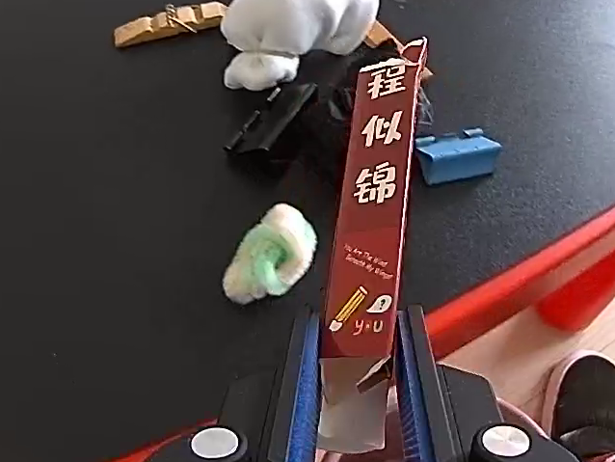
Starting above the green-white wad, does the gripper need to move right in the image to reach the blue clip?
yes
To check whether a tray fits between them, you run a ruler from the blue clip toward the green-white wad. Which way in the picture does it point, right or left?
left
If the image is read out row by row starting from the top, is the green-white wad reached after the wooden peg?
yes
